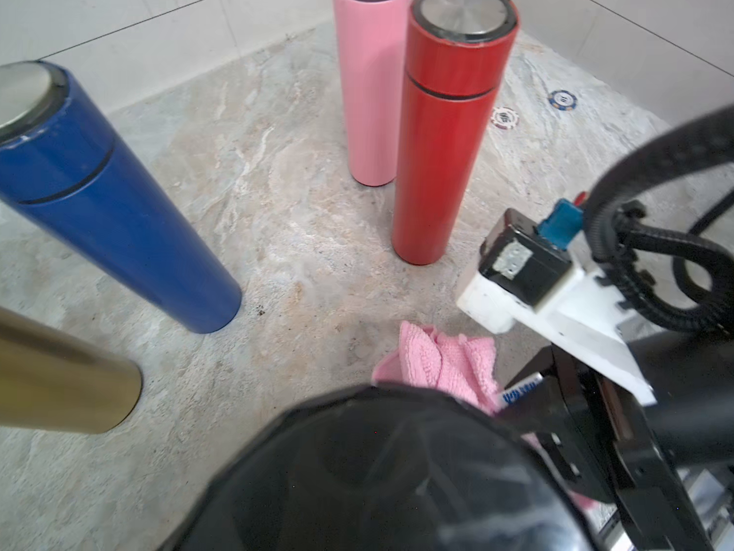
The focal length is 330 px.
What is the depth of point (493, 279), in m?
0.15
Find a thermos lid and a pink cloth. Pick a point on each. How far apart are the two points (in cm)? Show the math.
Thermos lid: pixel (465, 13), depth: about 18.3 cm
Pink cloth: pixel (438, 361), depth: about 21.6 cm
Offset across the image: about 19.0 cm
Depth offset = 21.6 - 18.3 = 3.3 cm
Distance = sqrt(offset across the image^2 + depth offset^2) = sqrt(19.0^2 + 3.3^2) = 19.3 cm
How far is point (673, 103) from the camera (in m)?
0.50
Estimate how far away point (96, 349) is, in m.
0.27
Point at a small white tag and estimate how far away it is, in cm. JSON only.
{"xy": [507, 398], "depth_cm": 19.5}
